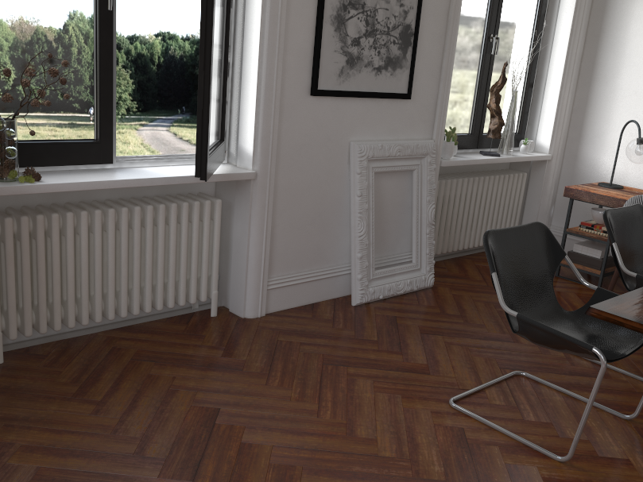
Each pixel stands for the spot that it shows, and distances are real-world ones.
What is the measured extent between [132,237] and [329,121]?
54.7 inches

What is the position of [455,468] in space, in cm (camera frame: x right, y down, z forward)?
(55, 94, 286)

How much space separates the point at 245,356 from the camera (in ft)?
12.3

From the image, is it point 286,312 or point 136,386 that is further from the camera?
point 286,312

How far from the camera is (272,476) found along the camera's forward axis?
270 cm

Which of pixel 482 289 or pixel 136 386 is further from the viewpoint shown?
pixel 482 289

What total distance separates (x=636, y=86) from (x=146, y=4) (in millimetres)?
4534

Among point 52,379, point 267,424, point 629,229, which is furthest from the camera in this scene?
point 629,229

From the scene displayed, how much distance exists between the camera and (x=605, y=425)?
3.34 metres

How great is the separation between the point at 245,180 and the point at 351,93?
2.90ft

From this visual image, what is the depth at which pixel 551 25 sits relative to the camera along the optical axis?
609cm

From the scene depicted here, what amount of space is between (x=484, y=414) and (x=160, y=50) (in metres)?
5.25

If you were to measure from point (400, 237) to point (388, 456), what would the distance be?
7.84ft

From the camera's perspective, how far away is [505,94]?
603 cm

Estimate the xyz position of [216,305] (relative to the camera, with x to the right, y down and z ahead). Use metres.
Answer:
(-0.63, 0.39, 4.24)

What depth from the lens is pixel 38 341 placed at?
148 inches

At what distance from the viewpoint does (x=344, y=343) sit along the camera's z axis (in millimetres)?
4025

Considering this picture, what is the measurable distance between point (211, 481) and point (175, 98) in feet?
17.8

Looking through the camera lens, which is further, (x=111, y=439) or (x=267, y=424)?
(x=267, y=424)

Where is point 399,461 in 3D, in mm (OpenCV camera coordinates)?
(321, 912, 2879)

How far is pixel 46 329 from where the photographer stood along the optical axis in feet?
11.6

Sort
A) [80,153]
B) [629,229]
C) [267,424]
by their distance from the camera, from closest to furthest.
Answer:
[267,424]
[80,153]
[629,229]

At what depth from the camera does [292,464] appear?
279 centimetres
